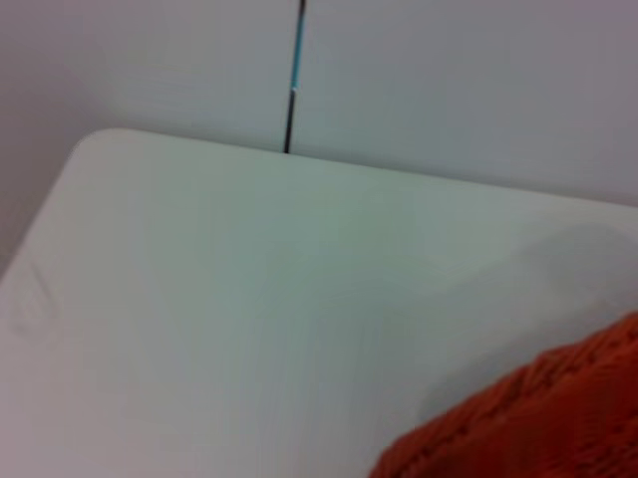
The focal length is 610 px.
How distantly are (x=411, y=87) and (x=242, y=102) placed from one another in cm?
12.6

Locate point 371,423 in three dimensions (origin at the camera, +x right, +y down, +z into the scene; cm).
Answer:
(3.3, 10.3, 34.3)

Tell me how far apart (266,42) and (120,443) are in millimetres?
274

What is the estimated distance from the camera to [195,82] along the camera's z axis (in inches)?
17.78

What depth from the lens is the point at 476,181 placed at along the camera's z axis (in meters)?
0.50

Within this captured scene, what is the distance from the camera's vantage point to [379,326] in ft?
1.26

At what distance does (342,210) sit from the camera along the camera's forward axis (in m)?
0.45

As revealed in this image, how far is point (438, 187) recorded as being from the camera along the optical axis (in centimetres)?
47.1

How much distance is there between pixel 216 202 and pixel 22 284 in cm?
13.5

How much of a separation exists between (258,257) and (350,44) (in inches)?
6.29

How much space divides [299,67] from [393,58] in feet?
0.22

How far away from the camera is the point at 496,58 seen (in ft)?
1.36

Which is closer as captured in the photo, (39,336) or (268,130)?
(39,336)

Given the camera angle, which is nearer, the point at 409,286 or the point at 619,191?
the point at 409,286

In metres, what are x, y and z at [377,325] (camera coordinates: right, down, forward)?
(0.041, 0.053, 0.385)

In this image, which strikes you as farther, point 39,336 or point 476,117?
point 476,117

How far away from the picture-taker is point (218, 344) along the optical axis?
0.36m

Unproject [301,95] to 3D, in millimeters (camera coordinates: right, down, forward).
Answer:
(-8, -110, 454)

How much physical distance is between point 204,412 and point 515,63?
0.994 feet

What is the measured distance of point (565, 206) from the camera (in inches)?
18.51

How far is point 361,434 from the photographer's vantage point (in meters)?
0.34
